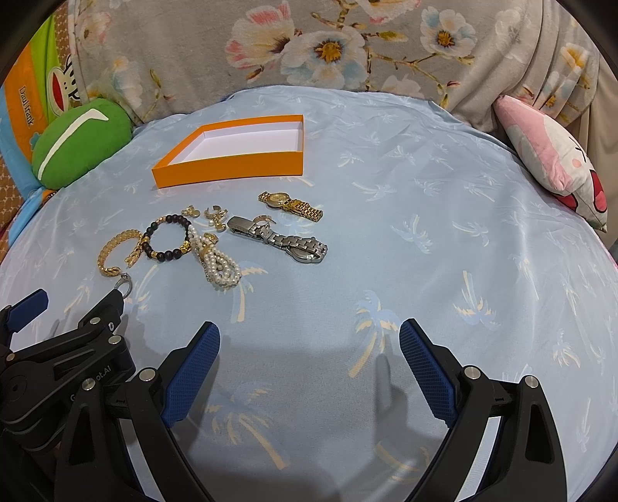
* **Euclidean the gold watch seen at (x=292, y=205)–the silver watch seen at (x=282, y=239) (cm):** 4.6
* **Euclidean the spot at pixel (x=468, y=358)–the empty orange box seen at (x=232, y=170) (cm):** 30.1
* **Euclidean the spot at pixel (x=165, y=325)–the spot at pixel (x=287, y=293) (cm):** 9.1
